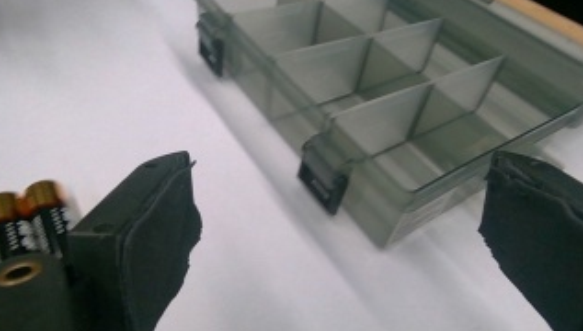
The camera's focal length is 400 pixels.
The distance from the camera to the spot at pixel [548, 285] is 2.9 inches.
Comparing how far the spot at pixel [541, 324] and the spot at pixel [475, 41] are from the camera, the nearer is the spot at pixel [541, 324].
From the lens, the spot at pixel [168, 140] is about 8.3 inches away.
